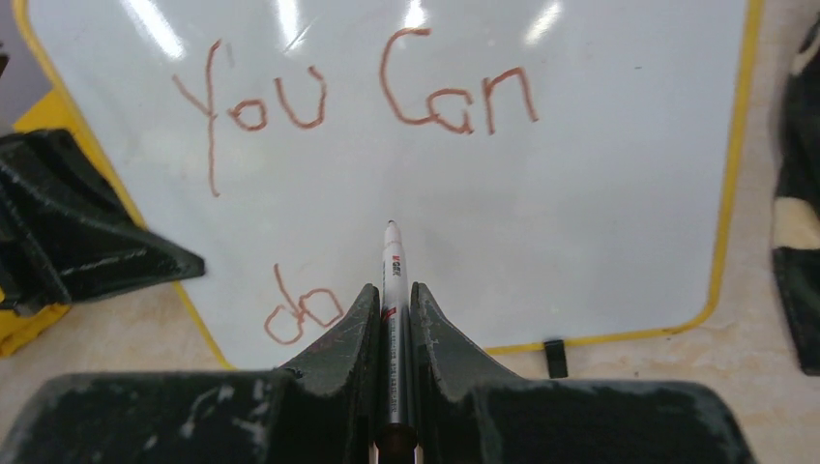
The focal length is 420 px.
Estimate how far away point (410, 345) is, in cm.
11.3
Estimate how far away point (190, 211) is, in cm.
25.8
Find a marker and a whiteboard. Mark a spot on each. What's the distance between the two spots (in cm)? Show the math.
Marker: pixel (396, 439), depth ~ 8.4 cm
Whiteboard: pixel (513, 125), depth ~ 21.8 cm
Difference in the image plane ~ 11.4 cm
Depth difference = 21.8 - 8.4 = 13.4 cm
Straight-line distance = sqrt(difference in the image plane**2 + depth difference**2) = sqrt(11.4**2 + 13.4**2) = 17.6 cm
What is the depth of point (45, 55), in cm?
21.9
